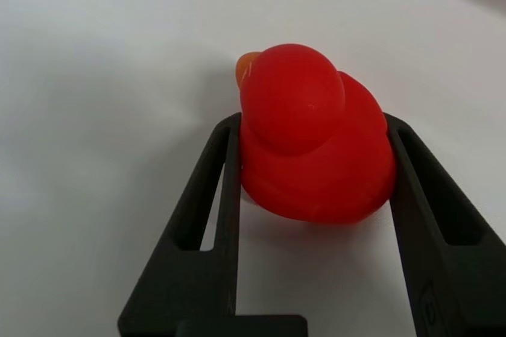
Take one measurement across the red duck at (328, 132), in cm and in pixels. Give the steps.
Actual size ≈ 3.9 cm
Endpoints: (240, 137), (386, 129)
Size in pixels = √((386 - 240)² + (137 - 129)²) = 146 px
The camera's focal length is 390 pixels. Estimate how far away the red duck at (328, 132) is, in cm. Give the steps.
Distance from the camera = focal length · actual size / size in pixels = 390 · 3.9 / 146 = 10.4 cm
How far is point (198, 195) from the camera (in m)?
0.090
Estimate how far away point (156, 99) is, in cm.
13.7
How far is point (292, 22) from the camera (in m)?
0.143
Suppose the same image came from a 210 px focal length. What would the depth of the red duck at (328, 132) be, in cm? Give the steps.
Distance from the camera = focal length · actual size / size in pixels = 210 · 3.9 / 146 = 5.6 cm
